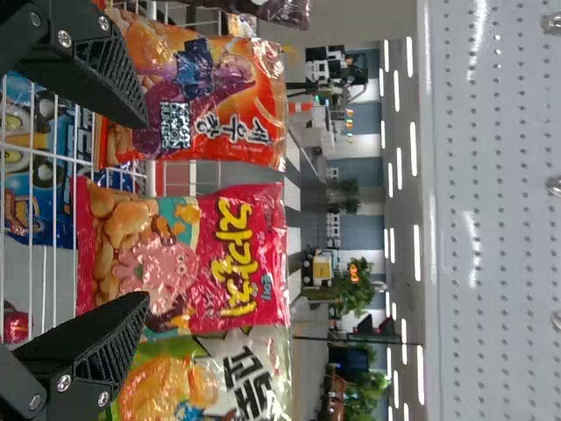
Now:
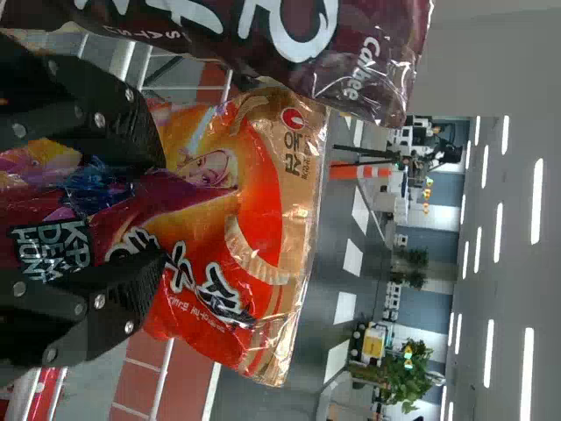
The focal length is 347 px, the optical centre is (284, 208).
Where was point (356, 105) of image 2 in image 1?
[288, 22]
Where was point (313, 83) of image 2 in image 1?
[268, 15]
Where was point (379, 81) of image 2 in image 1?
[296, 9]
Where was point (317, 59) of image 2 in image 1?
[268, 2]
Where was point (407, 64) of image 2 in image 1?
[307, 3]
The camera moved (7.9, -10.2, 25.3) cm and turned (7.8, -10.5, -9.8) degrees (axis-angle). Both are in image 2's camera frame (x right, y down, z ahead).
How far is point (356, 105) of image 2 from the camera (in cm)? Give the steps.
Same point in image 1: (288, 22)
Lens distortion: small
Without the rotation = (288, 22) rotated by (-7.8, 10.5, 9.8) degrees = (377, 83)
Parallax in y = 83 − 105 = -22 px
Pixels from centre = 83 − 208 = -125 px
Depth = (focal length × move down − pixels from centre × move ahead) / parallax = (347 × (-10.2) − (-125) × 25.3) / (-22) = (-3539.4 − (-3162.5)) / (-22) = -376.9 / (-22) = 17.1 cm
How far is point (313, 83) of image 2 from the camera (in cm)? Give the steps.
Same point in image 1: (268, 15)
Lens distortion: small
Without the rotation = (268, 15) rotated by (-7.8, 10.5, 9.8) degrees = (359, 76)
Parallax in x = 359 − 313 = 46 px
Pixels from centre = 359 − 284 = 75 px
Depth = (focal length × move right − pixels from centre × move ahead) / parallax = (347 × 7.9 − 75 × 25.3) / 46 = (2741.3 − 1897.5) / 46 = 843.8 / 46 = 18.3 cm
